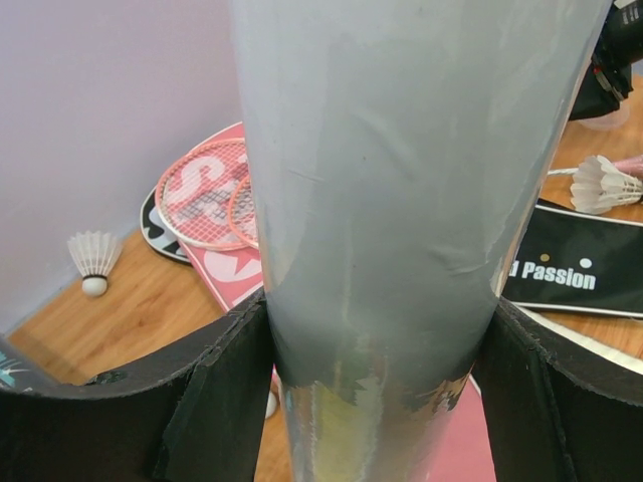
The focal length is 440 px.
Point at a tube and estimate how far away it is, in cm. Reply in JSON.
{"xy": [407, 94], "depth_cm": 6.1}
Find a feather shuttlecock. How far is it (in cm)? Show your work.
Position in the image: (93, 246)
Endpoints: (90, 232), (107, 283)
Size in the image = √((107 − 90)² + (283 − 232)²) = 54 px
Physical size ≈ 6.9 cm
Distance = focal length × physical size / size in the image = 440 × 6.9 / 54 = 56.2 cm
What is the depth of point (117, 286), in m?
0.563
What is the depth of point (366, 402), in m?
0.113
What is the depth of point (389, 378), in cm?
10.5
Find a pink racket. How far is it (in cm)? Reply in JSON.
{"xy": [200, 181], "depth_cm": 61.1}
